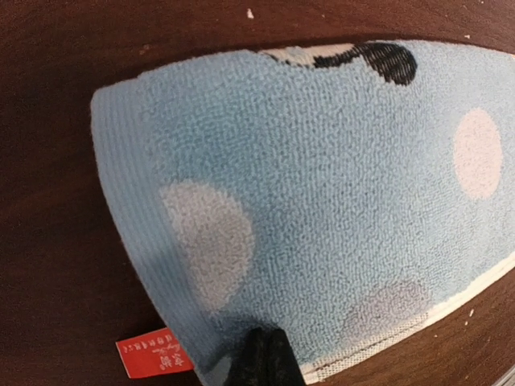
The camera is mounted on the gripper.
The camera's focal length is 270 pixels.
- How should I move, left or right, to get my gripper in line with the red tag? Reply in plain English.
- In the photo, the red tag is found to the left of the gripper.
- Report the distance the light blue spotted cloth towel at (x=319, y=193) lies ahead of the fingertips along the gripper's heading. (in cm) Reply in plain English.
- To be level with the light blue spotted cloth towel, the gripper must still advance 1.8 centimeters.
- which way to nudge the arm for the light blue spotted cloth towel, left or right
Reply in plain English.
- Measured against the claw, the light blue spotted cloth towel lies right.
